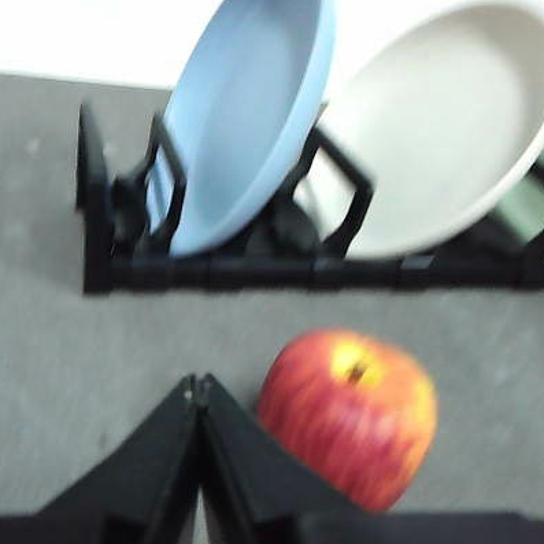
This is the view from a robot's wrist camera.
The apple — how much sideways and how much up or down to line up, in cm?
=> Shift it 5.9 cm right and 6.5 cm down.
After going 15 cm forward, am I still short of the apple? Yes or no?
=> no
